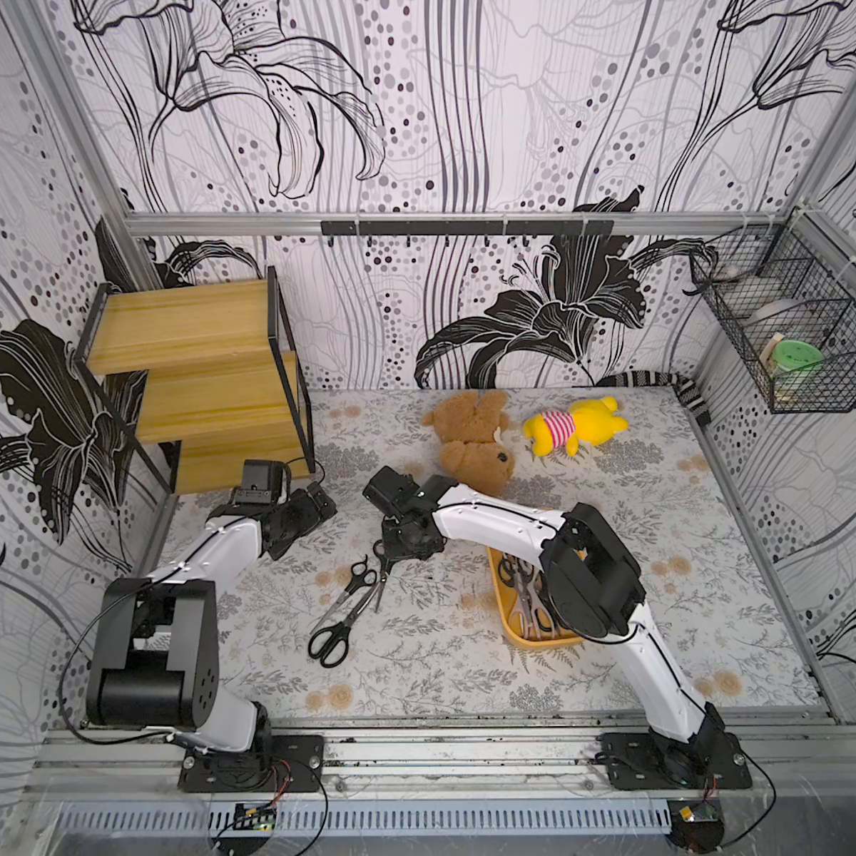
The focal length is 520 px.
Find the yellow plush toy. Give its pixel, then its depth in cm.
(545, 432), 107.3 cm
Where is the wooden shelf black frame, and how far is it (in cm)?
(223, 404), 98.8 cm
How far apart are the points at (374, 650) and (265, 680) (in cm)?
17.9
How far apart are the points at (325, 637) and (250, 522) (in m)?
0.328
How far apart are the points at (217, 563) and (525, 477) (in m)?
0.690
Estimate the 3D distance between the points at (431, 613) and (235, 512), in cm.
40.0
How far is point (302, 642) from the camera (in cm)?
87.2
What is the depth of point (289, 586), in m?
0.935
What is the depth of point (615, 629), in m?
0.575
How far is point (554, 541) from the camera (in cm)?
57.0
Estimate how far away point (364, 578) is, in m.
0.941
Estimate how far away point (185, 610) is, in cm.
45.8
